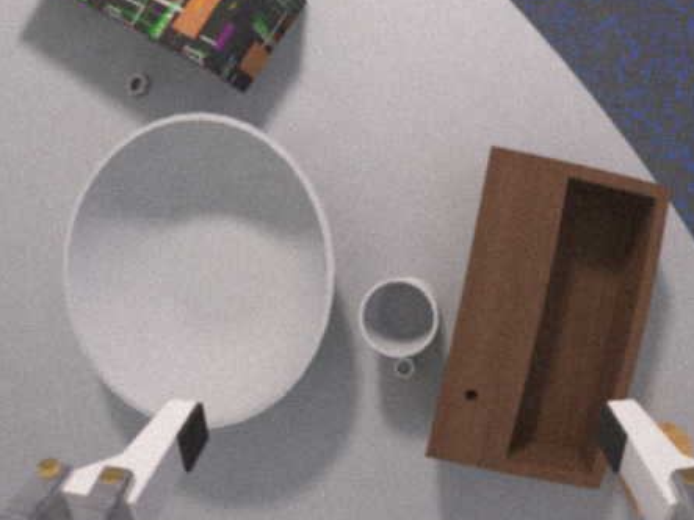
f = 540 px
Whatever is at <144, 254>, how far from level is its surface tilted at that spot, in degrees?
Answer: 35 degrees
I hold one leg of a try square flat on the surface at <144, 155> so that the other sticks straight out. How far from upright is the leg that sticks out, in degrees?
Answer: 63 degrees
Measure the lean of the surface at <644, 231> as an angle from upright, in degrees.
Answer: 1 degree
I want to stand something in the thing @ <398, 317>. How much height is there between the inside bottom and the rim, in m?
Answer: 0.034 m
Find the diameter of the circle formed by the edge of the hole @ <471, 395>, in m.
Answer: 0.005 m
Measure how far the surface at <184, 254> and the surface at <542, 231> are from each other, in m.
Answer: 0.181 m
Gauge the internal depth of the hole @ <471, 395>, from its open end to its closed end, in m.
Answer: 0.010 m
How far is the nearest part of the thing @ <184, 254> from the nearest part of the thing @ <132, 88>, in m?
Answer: 0.052 m
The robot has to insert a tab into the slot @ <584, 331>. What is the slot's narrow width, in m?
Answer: 0.038 m
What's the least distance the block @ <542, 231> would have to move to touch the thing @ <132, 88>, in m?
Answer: 0.193 m
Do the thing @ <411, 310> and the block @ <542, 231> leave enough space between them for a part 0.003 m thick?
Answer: Yes
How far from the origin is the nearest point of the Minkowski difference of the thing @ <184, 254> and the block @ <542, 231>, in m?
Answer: 0.051 m
